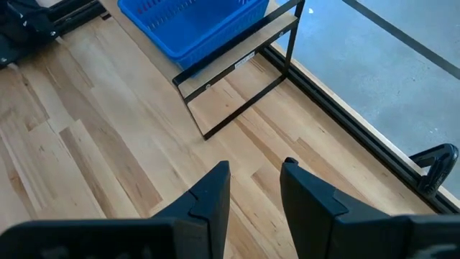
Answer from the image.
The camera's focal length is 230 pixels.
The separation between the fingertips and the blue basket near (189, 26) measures 27.7 cm.
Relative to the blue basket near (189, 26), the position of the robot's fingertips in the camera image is lower.
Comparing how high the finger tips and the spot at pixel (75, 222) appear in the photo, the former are higher.
